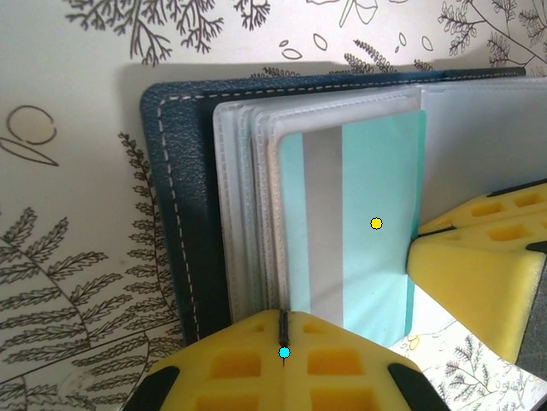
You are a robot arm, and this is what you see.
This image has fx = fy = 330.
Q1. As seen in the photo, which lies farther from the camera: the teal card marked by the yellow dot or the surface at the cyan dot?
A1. That would be the teal card marked by the yellow dot.

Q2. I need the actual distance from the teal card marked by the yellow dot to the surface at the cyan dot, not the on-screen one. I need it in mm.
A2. I get 51 mm.

